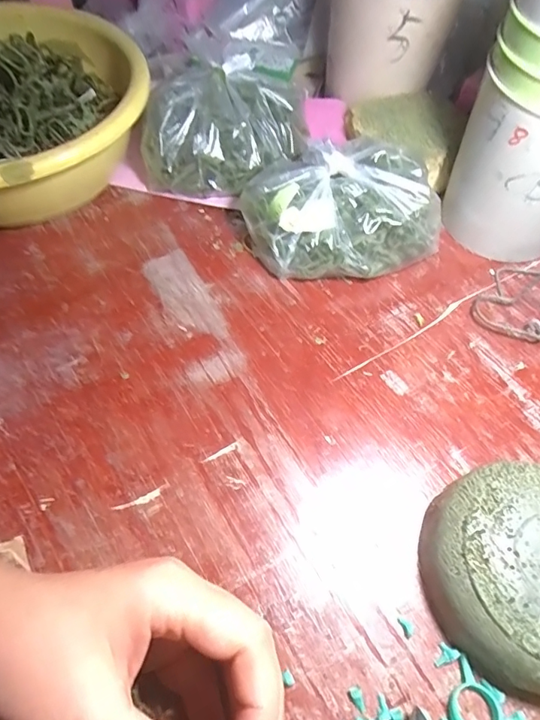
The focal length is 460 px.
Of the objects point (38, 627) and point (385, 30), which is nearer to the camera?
point (38, 627)

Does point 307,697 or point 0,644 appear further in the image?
point 307,697

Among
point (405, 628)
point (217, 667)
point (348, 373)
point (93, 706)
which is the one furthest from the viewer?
point (348, 373)

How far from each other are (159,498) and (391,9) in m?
0.397

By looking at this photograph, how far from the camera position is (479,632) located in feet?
0.700

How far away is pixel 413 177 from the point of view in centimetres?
33.2

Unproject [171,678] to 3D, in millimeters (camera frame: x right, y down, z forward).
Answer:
(-45, 146, 209)

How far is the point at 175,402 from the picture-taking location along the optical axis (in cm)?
29.4

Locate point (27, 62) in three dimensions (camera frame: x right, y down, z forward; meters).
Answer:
(-0.158, -0.193, 0.300)

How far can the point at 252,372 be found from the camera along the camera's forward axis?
30.8 cm

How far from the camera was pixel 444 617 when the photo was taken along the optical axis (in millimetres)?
229

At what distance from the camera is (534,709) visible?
218 mm

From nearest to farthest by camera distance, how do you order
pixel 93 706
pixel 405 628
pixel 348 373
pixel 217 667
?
pixel 93 706 → pixel 217 667 → pixel 405 628 → pixel 348 373

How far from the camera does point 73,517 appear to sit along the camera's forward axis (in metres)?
0.256

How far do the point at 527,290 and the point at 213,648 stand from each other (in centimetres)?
33.0

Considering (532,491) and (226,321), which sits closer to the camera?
(532,491)

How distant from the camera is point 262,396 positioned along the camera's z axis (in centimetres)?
30.1

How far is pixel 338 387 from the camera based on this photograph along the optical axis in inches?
12.05

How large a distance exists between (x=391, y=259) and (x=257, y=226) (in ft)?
0.344

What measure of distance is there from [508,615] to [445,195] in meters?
0.314

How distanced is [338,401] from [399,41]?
0.300 m

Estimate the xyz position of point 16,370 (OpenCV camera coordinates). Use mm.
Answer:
(-169, 7, 304)

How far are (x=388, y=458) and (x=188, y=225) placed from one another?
0.783ft
